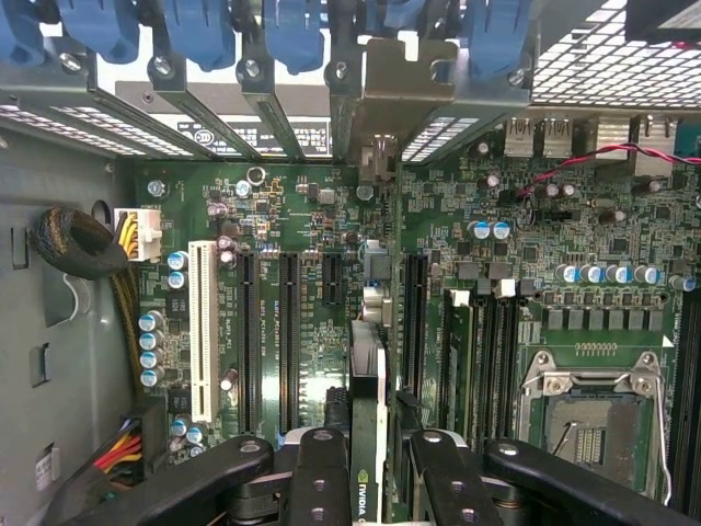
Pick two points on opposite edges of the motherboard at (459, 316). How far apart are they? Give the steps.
Actual size ≈ 27.3 cm
Opposite edges: (141, 293), (679, 332)
Apparent size = √((679 − 141)² + (332 − 293)²) = 539 px
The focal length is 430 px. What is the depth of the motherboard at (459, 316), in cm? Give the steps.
Distance = focal length × actual size ÷ apparent size = 430 × 27.3 ÷ 539 = 21.8 cm
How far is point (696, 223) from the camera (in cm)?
21.5
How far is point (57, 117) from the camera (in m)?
0.123
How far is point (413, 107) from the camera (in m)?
0.105
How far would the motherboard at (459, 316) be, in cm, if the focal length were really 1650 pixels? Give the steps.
Distance = focal length × actual size ÷ apparent size = 1650 × 27.3 ÷ 539 = 83.6 cm
